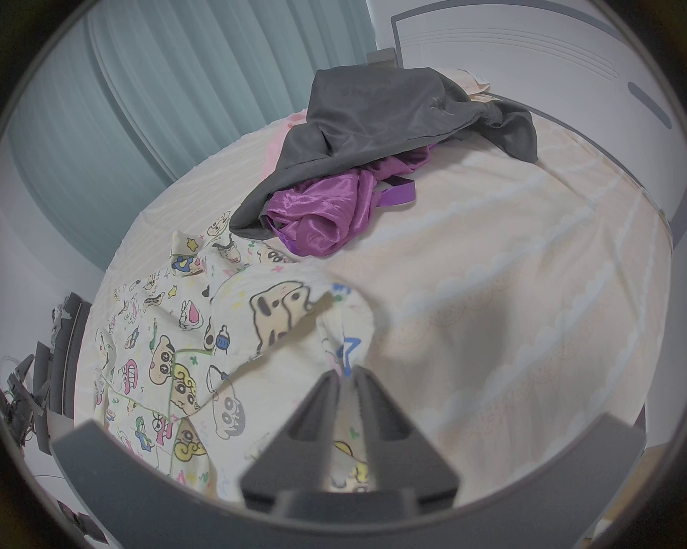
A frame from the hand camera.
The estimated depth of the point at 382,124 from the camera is 19.1 centimetres.
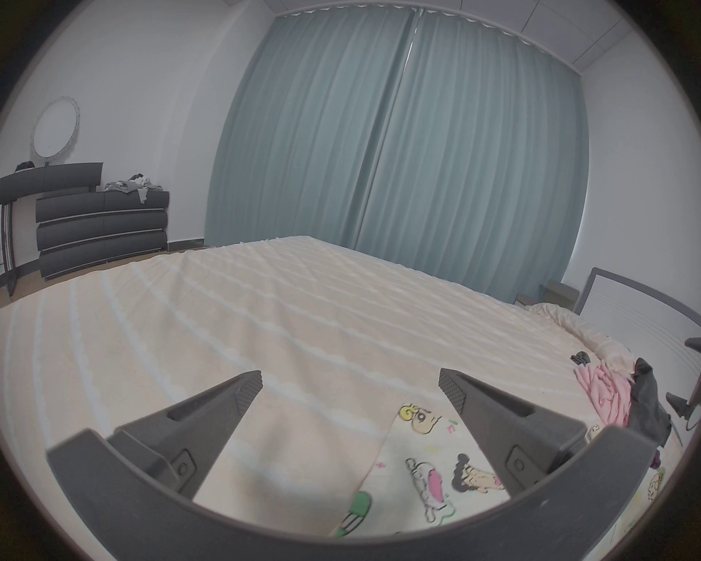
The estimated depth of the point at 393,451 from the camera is 12.8 centimetres.
